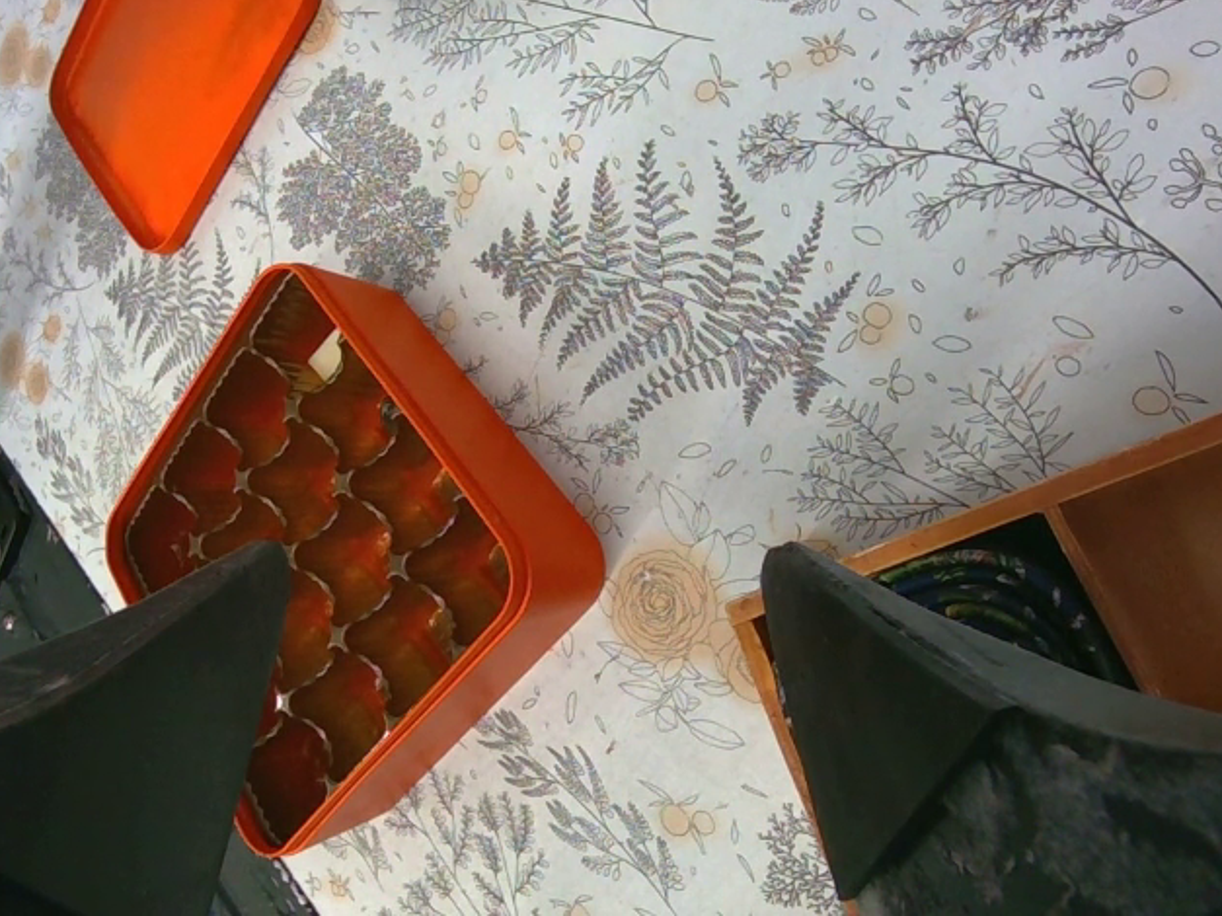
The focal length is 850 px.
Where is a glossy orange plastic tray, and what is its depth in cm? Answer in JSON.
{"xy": [340, 453], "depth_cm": 34.8}
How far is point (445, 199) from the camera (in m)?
0.376
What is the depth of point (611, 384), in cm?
32.7
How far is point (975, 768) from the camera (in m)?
0.079
